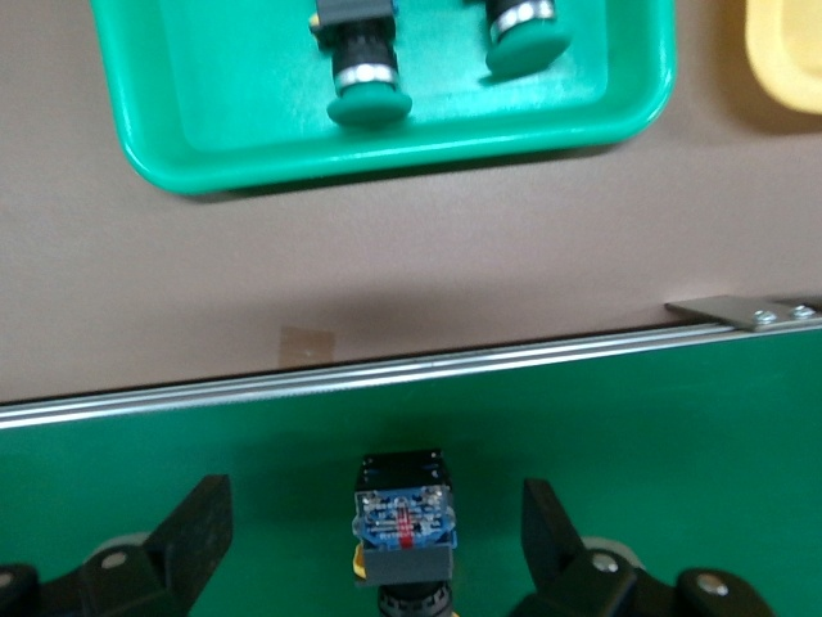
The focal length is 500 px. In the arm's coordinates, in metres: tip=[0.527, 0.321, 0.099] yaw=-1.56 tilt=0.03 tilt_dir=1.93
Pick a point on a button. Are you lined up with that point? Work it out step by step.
Button: at (403, 522)
Where the gripper would land: (383, 481)
Error right in the image ≈ 0.007 m
Error up in the image ≈ -0.013 m
Image right, in the arm's axes = (cos(yaw), sin(yaw)) = (cos(-1.56), sin(-1.56)) = (0.011, -1.000)
Image up, in the arm's axes = (-sin(yaw), cos(yaw)) = (1.000, 0.011)
Move = error right × image right + error up × image up = 0.007 × (0.011, -1.000) + (-0.013) × (1.000, 0.011) = (-0.013, -0.007) m
Goal = tip + move = (0.527, 0.321) + (-0.013, -0.007) = (0.514, 0.314) m
Length of the move = √((-0.013)² + (-0.007)²) = 0.015 m
Lined up (within 0.02 m)? 0.015 < 0.02, so yes
